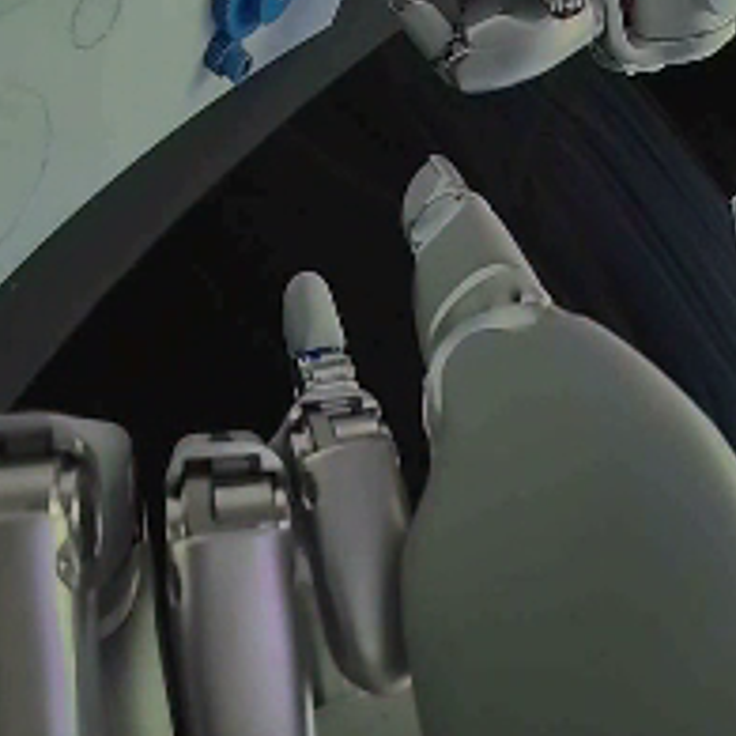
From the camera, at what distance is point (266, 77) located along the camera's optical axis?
0.376 metres

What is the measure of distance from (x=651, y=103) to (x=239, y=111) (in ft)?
8.092

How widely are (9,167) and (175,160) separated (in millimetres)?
171

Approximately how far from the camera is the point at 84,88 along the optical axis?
0.597 feet

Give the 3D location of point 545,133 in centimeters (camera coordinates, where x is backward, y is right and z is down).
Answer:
(-130.0, 48.1, -52.9)

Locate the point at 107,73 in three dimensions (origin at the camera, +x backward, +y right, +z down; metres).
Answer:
(-0.190, -0.113, -0.098)

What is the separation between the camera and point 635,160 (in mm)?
1633

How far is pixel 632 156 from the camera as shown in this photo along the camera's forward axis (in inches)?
64.19

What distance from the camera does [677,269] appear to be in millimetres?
1454

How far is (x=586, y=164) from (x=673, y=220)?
20.89 inches

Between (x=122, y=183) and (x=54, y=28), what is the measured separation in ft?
0.449

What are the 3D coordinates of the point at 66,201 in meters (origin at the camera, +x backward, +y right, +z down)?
(-0.217, -0.144, -0.062)

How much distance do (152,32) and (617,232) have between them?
1.370 m

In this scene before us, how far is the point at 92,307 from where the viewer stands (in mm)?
329

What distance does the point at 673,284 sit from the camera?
139.4 centimetres

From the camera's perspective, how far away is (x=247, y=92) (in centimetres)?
36.3

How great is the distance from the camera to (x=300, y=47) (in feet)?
1.297
